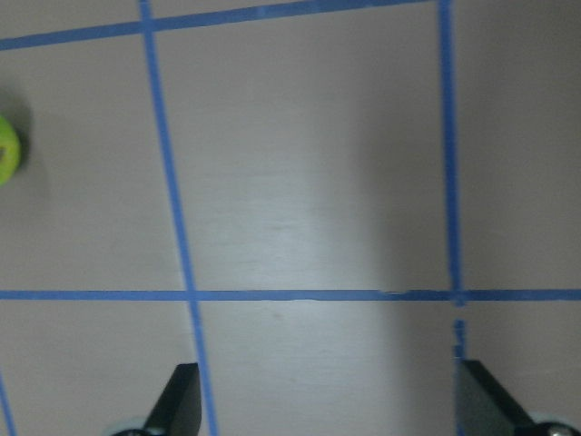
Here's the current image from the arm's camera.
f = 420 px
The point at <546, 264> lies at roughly 34.2 cm from the camera.
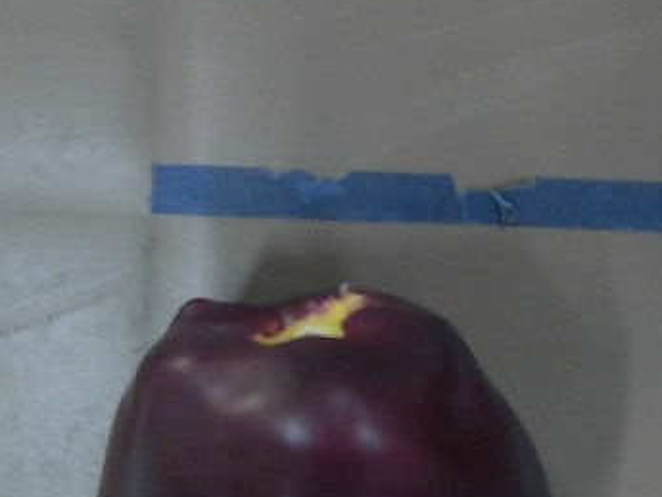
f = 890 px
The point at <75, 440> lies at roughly 18.9 cm from the camera.
